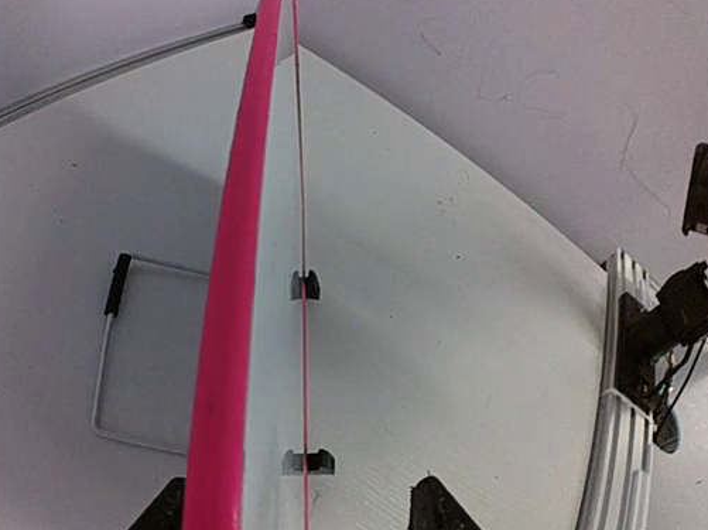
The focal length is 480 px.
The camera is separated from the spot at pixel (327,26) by 29 in.
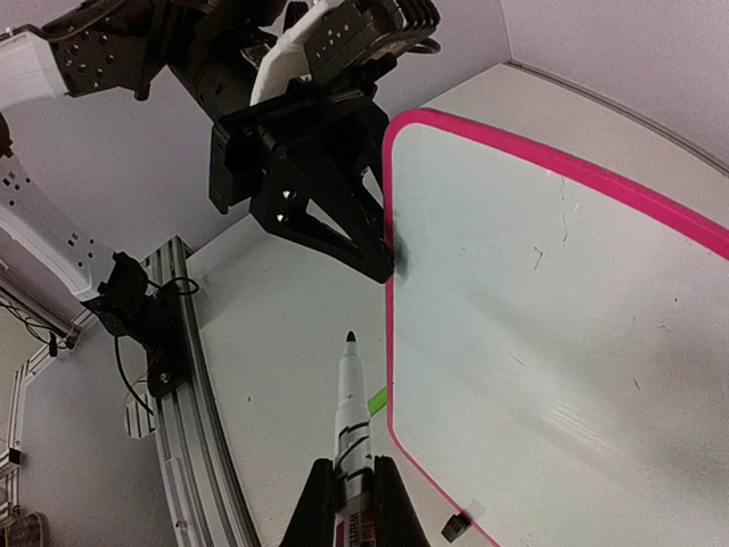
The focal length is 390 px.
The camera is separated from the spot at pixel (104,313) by 16 in.
